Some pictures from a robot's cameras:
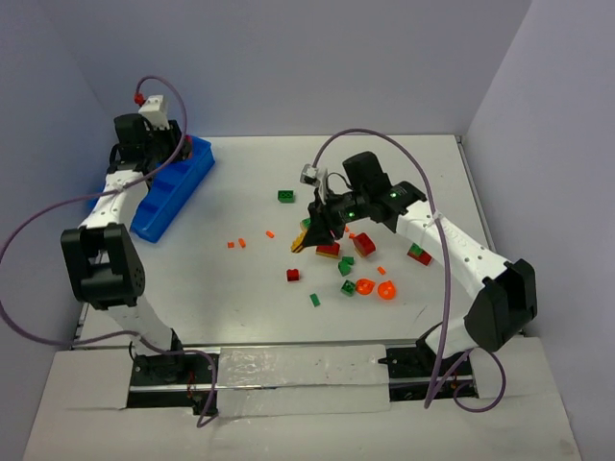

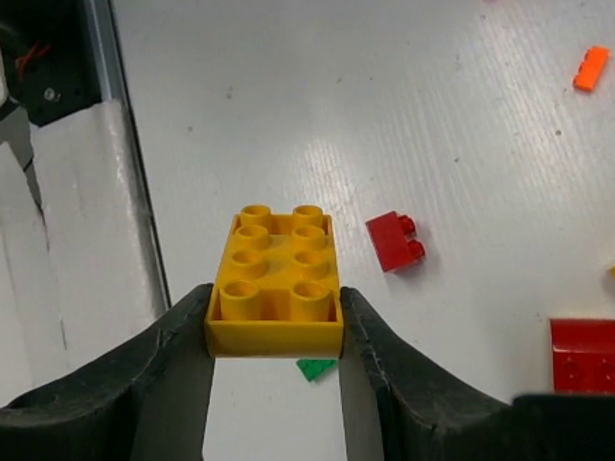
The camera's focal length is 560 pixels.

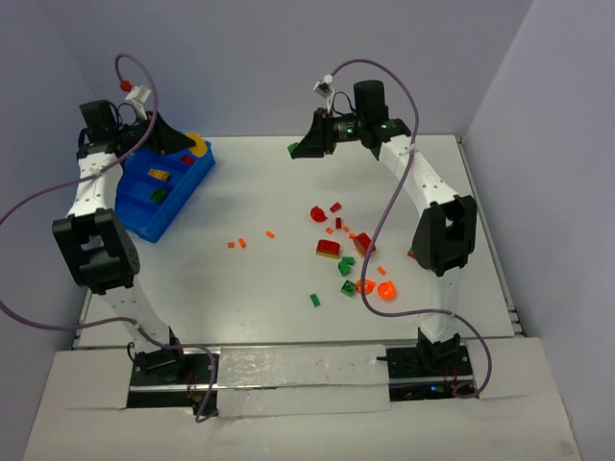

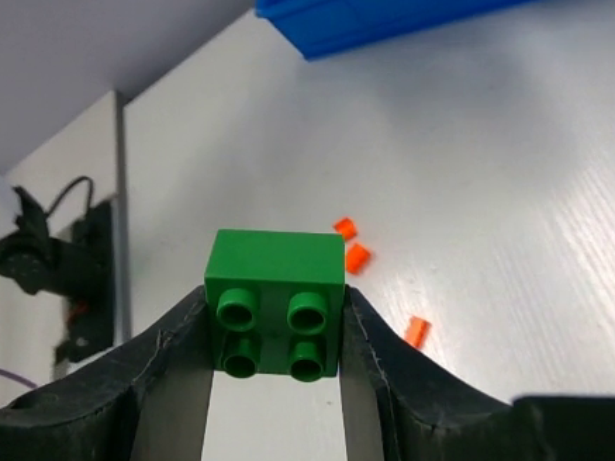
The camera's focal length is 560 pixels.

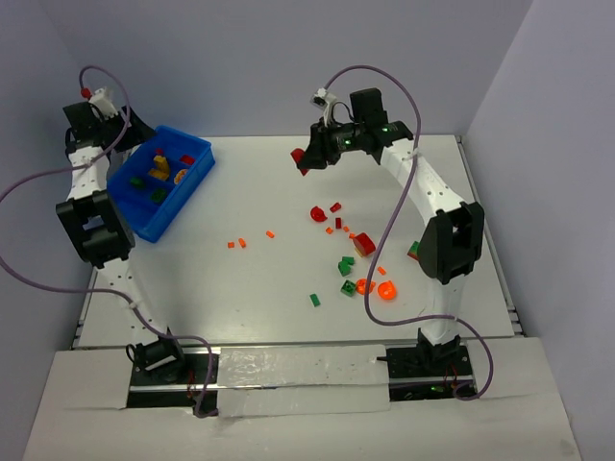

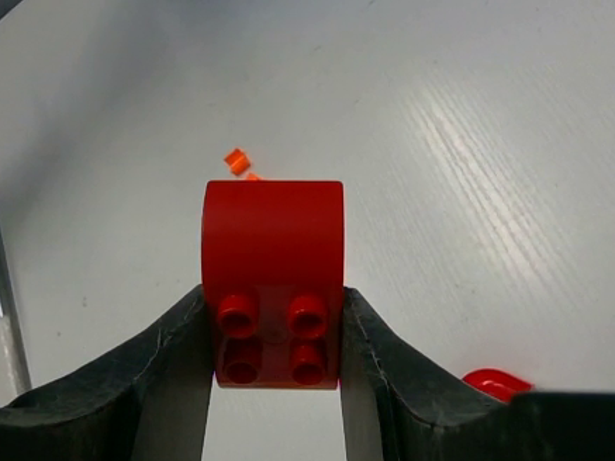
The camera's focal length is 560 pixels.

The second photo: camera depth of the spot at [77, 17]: 45 cm
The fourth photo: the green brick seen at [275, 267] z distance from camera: 12 cm
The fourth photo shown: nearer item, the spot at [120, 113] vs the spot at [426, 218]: the spot at [426, 218]
